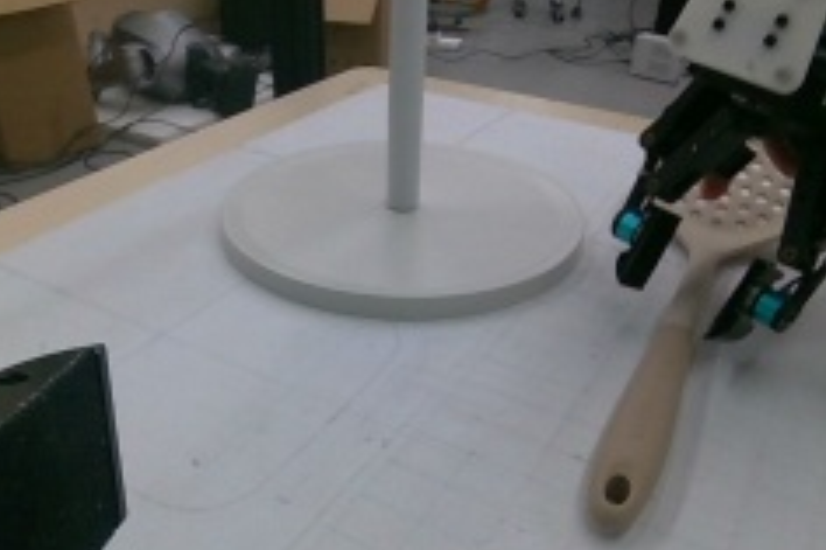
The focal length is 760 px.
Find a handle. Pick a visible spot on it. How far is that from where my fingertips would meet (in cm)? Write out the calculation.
Where the fingertips would meet: at (475, 379), depth ≈ 11.2 cm
Handle: at (624, 471), depth ≈ 26.4 cm
Ahead = object depth − fingertip depth = 26.4 − 11.2 = 15.2 cm
Right of the fingertips ≈ 6.7 cm
Down from the fingertips ≈ 4.1 cm
Total distance = √(ahead² + right² + down²) = √(15.2² + 6.7² + 4.1²) = 17.1 cm
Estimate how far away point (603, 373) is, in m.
0.340
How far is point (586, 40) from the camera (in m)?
3.617
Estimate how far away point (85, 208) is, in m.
0.469
